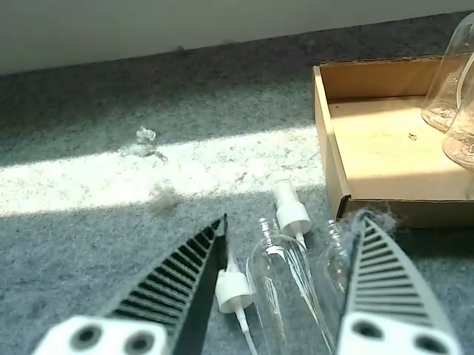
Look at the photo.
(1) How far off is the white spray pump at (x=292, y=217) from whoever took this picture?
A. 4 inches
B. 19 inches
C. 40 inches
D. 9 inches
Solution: D
